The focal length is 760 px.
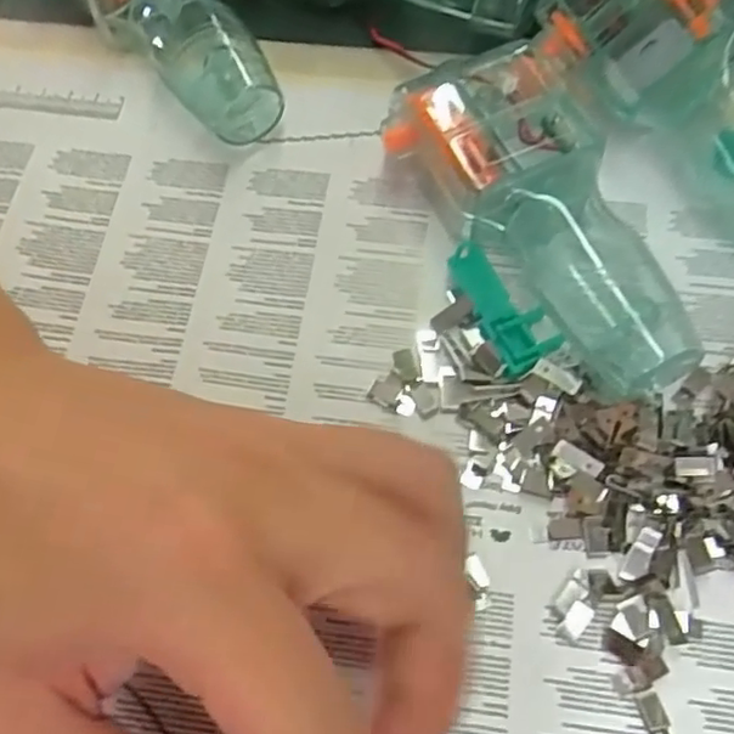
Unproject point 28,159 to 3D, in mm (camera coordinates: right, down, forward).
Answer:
(-118, -72, 264)

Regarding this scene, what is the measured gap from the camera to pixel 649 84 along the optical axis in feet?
0.790

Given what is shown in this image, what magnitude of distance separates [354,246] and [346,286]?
0.049 ft

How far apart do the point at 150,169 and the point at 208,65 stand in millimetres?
40

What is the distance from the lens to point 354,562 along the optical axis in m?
0.153

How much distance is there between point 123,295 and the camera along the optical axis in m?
0.239

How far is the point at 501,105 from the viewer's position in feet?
0.769

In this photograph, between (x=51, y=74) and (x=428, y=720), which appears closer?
(x=428, y=720)

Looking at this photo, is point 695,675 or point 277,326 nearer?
point 695,675

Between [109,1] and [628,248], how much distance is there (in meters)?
0.197

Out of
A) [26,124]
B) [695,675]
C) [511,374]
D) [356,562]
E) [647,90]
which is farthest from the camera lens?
[26,124]

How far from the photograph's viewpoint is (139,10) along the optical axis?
0.265 metres

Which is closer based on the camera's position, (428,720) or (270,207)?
(428,720)

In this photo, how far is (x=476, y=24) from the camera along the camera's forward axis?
267 mm

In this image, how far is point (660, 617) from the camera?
19.3cm

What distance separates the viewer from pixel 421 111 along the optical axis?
0.773 feet

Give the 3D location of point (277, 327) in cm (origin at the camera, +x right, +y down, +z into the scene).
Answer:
(-2.8, -1.2, 23.4)

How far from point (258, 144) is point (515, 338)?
11.2 centimetres

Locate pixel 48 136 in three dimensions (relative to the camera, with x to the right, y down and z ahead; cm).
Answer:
(-11.2, -8.1, 26.7)

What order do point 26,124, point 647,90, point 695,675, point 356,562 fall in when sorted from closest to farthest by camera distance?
point 356,562, point 695,675, point 647,90, point 26,124

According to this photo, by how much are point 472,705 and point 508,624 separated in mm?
22

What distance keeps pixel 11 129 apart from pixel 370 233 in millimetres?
135

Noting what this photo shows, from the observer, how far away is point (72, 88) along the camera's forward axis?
274 millimetres
